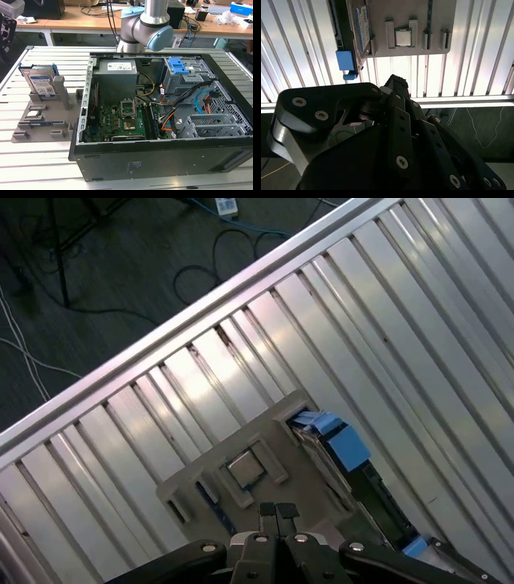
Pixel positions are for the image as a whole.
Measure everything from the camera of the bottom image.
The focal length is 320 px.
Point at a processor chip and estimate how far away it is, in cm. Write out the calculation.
Location: (244, 471)
Edge pixels: (237, 457), (255, 481)
Size in the image = √((255 − 237)² + (481 − 457)²) = 30 px
True size ≈ 3.3 cm
Depth = focal length × true size ÷ size in the image = 320 × 3.3 ÷ 30 = 35.2 cm
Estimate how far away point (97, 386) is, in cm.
37.4
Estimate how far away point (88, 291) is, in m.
1.204
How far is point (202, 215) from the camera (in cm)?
122.9
